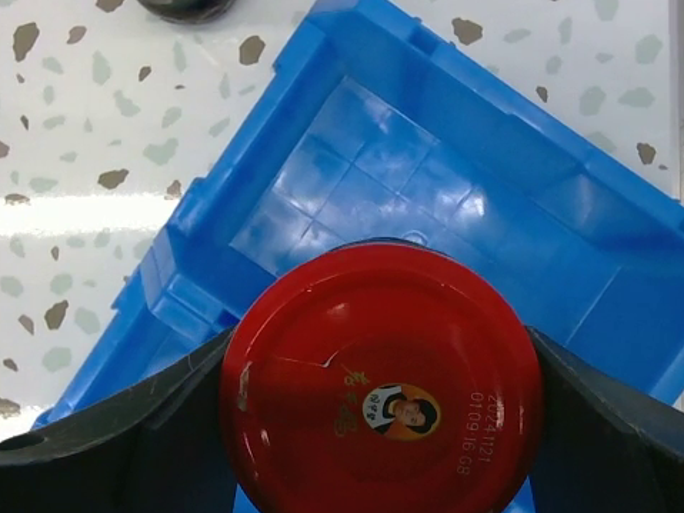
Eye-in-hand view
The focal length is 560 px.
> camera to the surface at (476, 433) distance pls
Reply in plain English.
The z-distance from the camera to the surface at (476, 433) is 10.7 centimeters.
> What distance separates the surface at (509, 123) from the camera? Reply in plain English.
Measured from the camera, the surface at (509, 123) is 23.6 centimeters away.
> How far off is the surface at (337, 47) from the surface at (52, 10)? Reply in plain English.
The distance of the surface at (52, 10) from the surface at (337, 47) is about 18.9 centimeters.
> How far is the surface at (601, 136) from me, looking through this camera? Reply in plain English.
In this image, the depth of the surface at (601, 136) is roughly 32.9 centimeters.
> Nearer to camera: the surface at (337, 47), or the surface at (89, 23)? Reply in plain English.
Between the surface at (337, 47) and the surface at (89, 23), the one closer to the camera is the surface at (337, 47).
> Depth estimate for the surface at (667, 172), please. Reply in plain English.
The surface at (667, 172) sits 32.6 centimeters from the camera.
